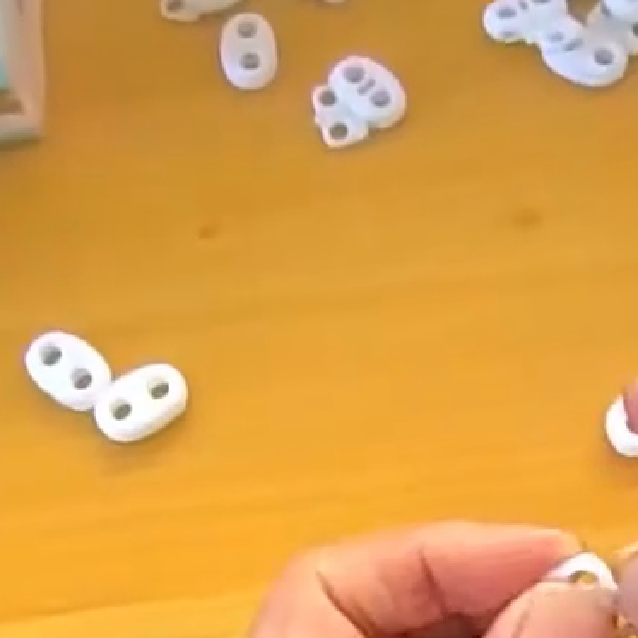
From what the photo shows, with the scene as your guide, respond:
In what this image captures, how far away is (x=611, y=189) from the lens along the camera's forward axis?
29.8 cm

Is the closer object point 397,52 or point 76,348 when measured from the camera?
point 76,348

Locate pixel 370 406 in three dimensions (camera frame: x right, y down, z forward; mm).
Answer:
(13, 21, 286)

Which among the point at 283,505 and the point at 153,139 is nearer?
the point at 283,505

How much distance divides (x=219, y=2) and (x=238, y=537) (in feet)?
0.482

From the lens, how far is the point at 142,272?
29.7 cm

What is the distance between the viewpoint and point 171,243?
0.988 ft

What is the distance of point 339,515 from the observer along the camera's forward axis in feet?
0.925

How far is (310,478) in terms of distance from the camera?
0.929 ft

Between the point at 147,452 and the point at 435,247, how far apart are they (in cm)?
8.8

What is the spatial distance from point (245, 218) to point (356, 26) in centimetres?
6.4

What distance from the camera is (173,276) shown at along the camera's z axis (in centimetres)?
29.7

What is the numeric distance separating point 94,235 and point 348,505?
95mm

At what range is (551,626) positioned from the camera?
0.198 meters

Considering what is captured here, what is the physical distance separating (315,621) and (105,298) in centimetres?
12.2

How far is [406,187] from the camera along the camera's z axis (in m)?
0.303

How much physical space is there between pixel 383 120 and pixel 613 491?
0.366 feet

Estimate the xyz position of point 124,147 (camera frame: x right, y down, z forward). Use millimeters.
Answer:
(-52, -46, 313)

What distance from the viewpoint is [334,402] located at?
28.6cm

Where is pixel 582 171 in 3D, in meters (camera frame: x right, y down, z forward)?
(0.068, -0.038, 0.300)

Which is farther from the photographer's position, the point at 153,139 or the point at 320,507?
the point at 153,139
